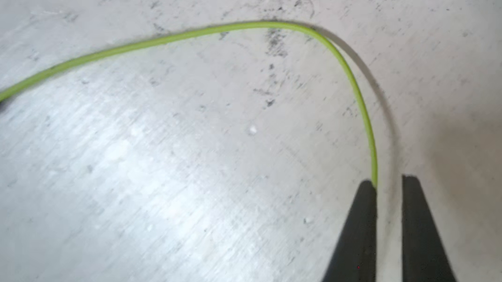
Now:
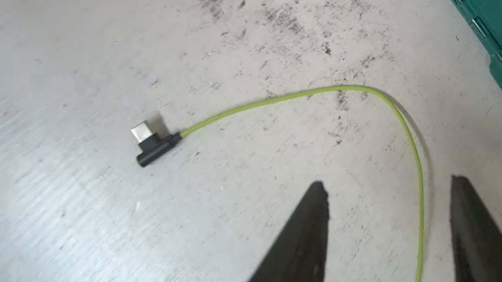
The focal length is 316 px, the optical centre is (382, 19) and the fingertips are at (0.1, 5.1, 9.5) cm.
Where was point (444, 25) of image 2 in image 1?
out of view
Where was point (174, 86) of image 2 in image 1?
[2, 16]
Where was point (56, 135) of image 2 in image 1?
out of view
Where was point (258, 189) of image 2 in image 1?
[147, 169]
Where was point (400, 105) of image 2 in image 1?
[358, 55]
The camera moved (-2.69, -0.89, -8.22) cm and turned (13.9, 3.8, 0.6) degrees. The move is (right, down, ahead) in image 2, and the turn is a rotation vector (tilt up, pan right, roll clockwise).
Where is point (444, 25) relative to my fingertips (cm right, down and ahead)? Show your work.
Match in image 1: out of view, so can't triangulate
Depth by eye: about 23.6 cm
Right of the camera = (x - centre x) * depth / focal length = (444 - 382) * 23.6 / 316 = 4.6 cm
Down from the camera = (y - centre y) * depth / focal length = (25 - 19) * 23.6 / 316 = 0.4 cm
Offset = (right, down, depth) - fingertips = (4.6, 0.4, 23.6) - (0.1, 5.1, 9.5) = (4.5, -4.7, 14.1) cm
Between the fingers? no
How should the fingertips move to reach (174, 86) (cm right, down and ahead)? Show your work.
Match in image 1: (2, 16)
Lens distortion: small
Corrected for the turn = (2, 16) rotated by (-13.9, -3.8, -0.6) degrees = (-67, 102)
Disparity in x = -67 - 174 = -241 px
Pixels from centre = -67 - 382 = -449 px
Depth = (focal length * move right - pixels from centre * move ahead) / disparity = (316 * (-2.69) - (-449) * (-8.22)) / (-241) = (-850.04 - 3690.78) / (-241) = -4540.82 / (-241) = 18.8 cm
Right of the camera: about -12.4 cm
Down from the camera: about 3.7 cm
Offset = (right, down, depth) - fingertips = (-12.4, 3.7, 18.8) - (0.1, 5.1, 9.5) = (-12.5, -1.4, 9.3) cm
Between the fingers? no
